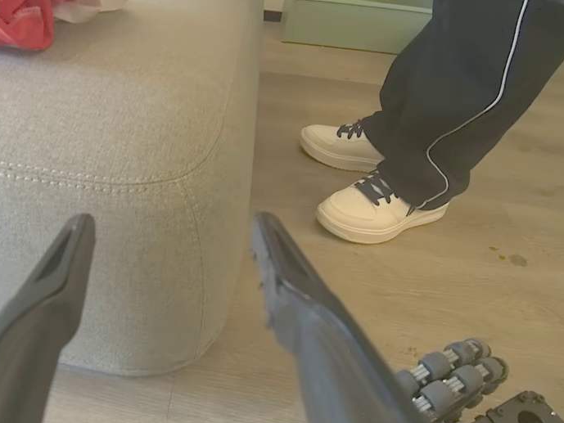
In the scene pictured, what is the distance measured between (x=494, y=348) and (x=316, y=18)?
3.857ft

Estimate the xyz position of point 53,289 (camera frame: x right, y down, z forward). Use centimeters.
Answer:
(-4.3, 1.5, 7.0)

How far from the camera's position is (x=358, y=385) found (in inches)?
2.73

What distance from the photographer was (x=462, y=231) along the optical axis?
2.915ft

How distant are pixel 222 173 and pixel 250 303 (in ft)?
1.12

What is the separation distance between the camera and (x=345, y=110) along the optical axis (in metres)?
1.17

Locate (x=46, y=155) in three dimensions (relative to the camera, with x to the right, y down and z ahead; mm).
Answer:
(-174, -41, 267)

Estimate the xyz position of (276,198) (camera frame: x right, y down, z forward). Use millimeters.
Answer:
(-14, -27, 844)

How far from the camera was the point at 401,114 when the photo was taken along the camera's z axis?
78.0 cm

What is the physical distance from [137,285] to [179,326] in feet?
0.23

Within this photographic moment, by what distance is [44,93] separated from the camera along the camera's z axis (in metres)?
0.29

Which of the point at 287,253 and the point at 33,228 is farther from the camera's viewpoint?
the point at 33,228

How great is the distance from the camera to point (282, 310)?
89 millimetres

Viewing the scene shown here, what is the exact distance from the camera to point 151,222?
29.2cm

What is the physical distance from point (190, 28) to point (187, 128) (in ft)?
0.62

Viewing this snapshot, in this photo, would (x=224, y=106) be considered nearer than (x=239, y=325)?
Yes

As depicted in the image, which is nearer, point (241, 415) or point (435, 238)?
point (241, 415)

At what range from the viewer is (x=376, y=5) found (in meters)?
1.45

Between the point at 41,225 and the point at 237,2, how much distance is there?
0.45m

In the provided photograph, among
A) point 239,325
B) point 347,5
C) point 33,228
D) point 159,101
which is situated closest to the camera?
point 33,228

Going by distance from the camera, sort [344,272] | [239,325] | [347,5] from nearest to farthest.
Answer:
1. [239,325]
2. [344,272]
3. [347,5]

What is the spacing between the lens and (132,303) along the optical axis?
32.1cm

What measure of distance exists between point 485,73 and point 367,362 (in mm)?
642
